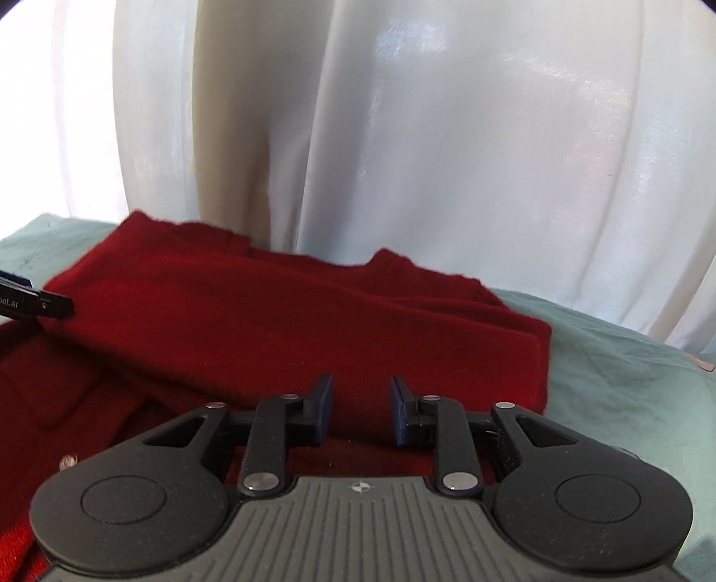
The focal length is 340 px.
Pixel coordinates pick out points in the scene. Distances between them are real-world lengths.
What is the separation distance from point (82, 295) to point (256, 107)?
259 millimetres

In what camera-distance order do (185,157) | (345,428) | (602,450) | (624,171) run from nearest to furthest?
(602,450) → (345,428) → (624,171) → (185,157)

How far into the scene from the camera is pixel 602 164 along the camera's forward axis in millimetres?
274

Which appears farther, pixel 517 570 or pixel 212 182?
pixel 212 182

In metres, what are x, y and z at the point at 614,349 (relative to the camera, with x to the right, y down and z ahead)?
(0.260, 0.056, 0.266)

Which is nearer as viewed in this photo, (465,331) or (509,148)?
(465,331)

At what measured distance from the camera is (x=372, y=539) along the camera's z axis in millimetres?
42

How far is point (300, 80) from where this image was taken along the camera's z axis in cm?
30.8

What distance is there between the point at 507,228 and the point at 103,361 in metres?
0.41

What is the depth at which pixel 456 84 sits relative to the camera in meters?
0.28

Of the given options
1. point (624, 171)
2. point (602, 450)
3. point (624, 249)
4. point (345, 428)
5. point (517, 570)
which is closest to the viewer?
point (517, 570)

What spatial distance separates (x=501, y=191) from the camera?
0.34 metres

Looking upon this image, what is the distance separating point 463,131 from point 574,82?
0.14 m

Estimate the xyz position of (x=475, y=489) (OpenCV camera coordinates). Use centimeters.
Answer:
(2.2, 3.7, 5.2)

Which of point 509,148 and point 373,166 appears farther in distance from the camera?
point 373,166

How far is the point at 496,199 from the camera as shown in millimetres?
341

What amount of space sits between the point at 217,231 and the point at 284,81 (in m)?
0.20

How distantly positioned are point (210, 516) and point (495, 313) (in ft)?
0.84

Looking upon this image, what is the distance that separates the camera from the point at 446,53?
26.5cm

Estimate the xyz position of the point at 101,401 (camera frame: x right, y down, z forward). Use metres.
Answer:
(-0.173, 0.072, 0.170)

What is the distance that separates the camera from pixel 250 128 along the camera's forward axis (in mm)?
336

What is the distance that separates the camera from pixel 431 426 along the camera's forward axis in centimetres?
8.9

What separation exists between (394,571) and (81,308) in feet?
0.91
